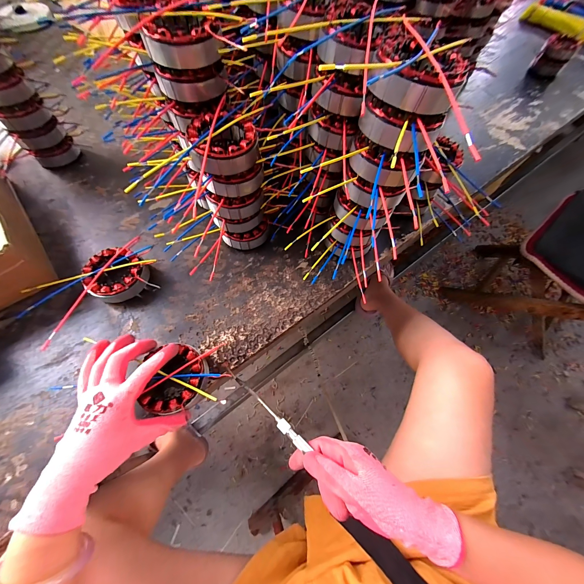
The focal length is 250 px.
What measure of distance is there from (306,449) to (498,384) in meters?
0.956

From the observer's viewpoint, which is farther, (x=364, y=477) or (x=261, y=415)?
(x=261, y=415)

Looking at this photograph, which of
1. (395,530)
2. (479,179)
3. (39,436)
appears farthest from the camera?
(479,179)

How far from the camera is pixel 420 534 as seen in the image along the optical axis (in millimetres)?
222

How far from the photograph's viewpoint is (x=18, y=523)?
0.688ft

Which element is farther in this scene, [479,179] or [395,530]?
[479,179]

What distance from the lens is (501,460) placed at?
800mm

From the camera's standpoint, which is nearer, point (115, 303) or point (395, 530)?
point (395, 530)

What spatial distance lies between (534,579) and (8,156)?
939mm

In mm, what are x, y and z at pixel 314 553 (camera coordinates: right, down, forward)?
(33, 371, 352)

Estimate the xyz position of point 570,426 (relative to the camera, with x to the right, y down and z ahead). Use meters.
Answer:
(0.919, 0.443, 0.818)

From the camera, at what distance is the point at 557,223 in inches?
28.55

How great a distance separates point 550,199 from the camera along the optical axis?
114.0cm

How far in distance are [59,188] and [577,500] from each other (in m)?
1.577

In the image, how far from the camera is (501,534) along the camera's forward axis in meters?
0.236

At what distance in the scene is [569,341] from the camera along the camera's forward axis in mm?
922

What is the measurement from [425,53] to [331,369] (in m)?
0.836

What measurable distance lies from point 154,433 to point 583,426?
1313 mm

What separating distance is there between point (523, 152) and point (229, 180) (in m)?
0.722

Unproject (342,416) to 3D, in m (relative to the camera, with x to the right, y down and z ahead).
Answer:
(0.168, 0.416, 0.831)

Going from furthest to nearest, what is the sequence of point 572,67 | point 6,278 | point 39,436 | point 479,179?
point 572,67 → point 479,179 → point 6,278 → point 39,436

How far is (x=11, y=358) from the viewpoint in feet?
1.153

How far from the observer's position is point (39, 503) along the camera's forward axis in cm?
21.5
